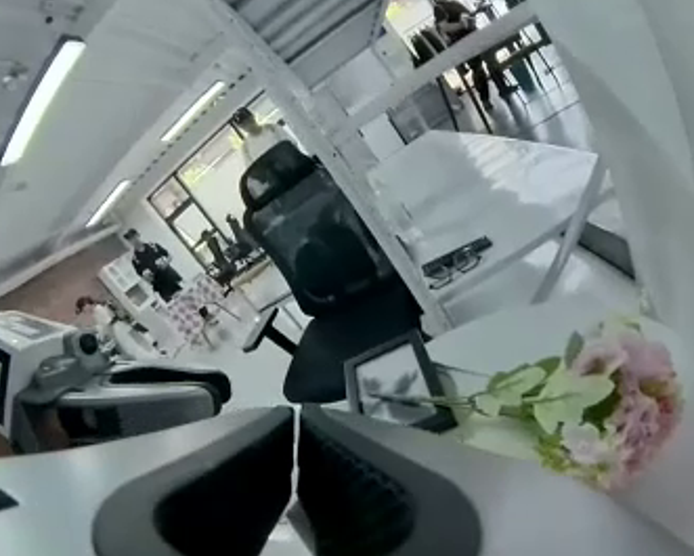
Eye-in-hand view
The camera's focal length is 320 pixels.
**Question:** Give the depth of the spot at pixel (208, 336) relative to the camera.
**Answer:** The spot at pixel (208, 336) is at a depth of 3.49 meters.

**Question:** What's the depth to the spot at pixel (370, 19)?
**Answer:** Looking through the camera, the spot at pixel (370, 19) is about 1.39 meters away.

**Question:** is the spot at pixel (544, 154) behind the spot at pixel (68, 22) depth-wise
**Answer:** no

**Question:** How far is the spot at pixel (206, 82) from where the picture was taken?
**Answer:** Relative to the camera, the spot at pixel (206, 82) sits at a depth of 3.48 meters.

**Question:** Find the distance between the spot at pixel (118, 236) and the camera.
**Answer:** The camera is separated from the spot at pixel (118, 236) by 3.95 meters.

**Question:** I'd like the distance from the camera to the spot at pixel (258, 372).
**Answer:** The camera is separated from the spot at pixel (258, 372) by 2.44 meters.

